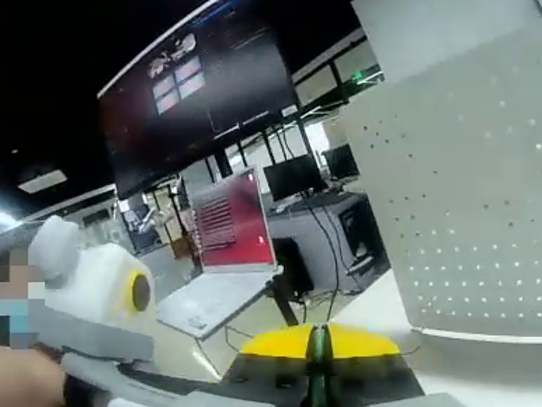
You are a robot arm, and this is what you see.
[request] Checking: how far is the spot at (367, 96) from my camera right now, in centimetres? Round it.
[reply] The camera is 34 cm from the spot at (367, 96).
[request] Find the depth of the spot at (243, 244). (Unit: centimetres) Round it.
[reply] I'd estimate 73 cm.
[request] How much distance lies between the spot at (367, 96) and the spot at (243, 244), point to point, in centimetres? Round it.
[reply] Best guess: 49 cm.
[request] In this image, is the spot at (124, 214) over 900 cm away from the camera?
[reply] no
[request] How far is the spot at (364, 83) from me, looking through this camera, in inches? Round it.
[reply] Its depth is about 142 in.
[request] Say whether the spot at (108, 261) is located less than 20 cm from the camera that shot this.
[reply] yes
